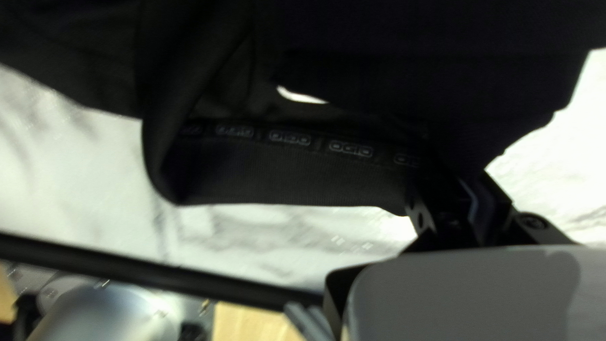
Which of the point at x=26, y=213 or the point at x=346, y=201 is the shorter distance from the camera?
The point at x=346, y=201.
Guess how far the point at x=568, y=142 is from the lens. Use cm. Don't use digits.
Nineteen centimetres.
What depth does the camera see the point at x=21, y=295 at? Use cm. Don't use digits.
Thirty-two centimetres.
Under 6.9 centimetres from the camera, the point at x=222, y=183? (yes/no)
No.
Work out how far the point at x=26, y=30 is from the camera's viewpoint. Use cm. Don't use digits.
Sixteen centimetres.
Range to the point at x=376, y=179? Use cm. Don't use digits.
Sixteen centimetres.
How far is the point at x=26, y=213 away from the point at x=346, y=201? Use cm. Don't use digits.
Twenty-four centimetres.
